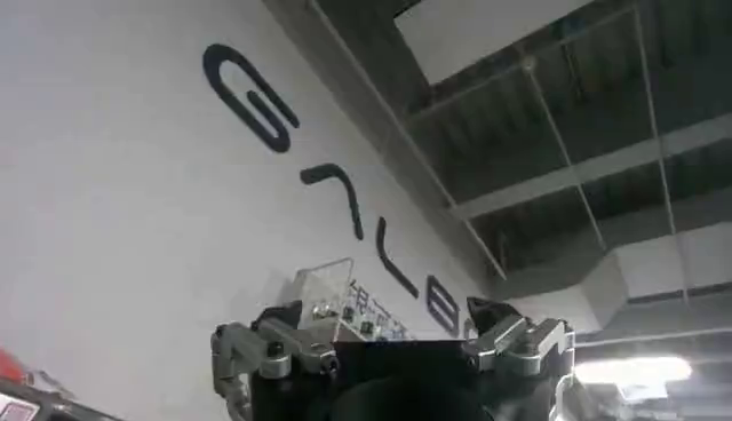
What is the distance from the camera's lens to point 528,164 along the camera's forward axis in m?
2.111

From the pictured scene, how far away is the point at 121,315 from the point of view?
0.794m

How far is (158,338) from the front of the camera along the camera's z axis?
0.836 meters

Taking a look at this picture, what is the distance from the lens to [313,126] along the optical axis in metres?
1.534

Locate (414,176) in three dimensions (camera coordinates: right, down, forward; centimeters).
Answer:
(33.1, -18.8, 208.0)

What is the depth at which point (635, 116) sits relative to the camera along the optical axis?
1.892m

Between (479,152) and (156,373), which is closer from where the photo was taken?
(156,373)

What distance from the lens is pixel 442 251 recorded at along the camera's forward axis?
2.083m

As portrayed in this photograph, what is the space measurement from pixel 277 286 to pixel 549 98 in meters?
1.795

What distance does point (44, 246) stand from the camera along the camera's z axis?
0.726 meters

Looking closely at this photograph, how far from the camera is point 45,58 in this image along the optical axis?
2.738 ft

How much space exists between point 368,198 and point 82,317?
3.789 ft

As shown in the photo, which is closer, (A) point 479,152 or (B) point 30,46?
(B) point 30,46

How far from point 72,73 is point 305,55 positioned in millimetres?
964

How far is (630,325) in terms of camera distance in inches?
97.88

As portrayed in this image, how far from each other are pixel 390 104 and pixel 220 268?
4.535 ft

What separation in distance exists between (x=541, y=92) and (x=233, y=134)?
1672 mm

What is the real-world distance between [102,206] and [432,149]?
1.791 metres

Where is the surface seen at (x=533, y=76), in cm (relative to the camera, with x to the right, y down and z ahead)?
(93.9, -70.7, 194.2)

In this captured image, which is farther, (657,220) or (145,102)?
(657,220)

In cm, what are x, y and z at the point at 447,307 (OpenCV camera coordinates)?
(48.8, 51.1, 195.9)
